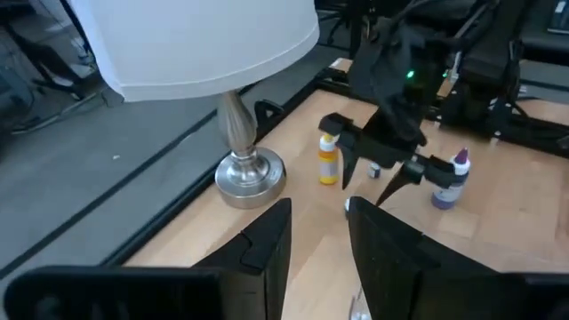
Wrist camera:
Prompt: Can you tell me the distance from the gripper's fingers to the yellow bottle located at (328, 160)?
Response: 37cm

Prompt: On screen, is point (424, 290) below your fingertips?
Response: yes

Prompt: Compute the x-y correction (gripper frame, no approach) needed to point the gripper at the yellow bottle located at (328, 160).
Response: right: 6cm / down: 10cm

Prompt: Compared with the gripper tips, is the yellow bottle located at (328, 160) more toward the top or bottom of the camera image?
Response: top

